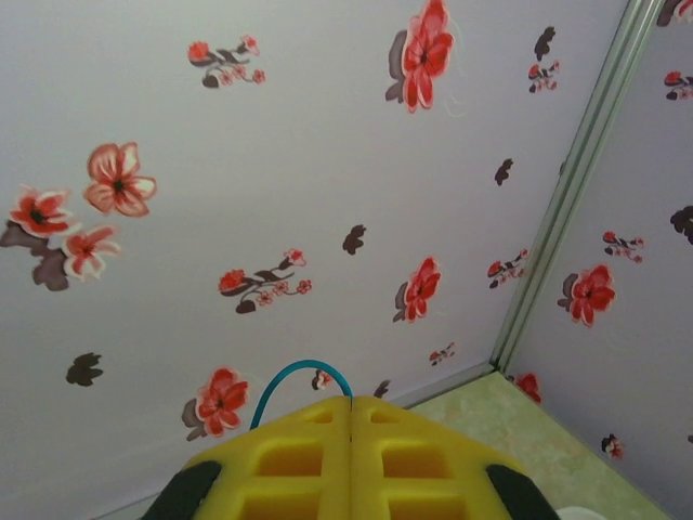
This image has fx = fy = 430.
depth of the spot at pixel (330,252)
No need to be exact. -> About 54 cm
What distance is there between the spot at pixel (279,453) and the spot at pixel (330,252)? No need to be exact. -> About 47 cm
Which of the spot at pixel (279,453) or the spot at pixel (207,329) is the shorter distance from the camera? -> The spot at pixel (279,453)
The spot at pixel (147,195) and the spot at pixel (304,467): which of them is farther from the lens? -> The spot at pixel (147,195)
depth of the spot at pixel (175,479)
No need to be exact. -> About 6 cm
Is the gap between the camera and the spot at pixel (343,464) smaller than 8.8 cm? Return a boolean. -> True
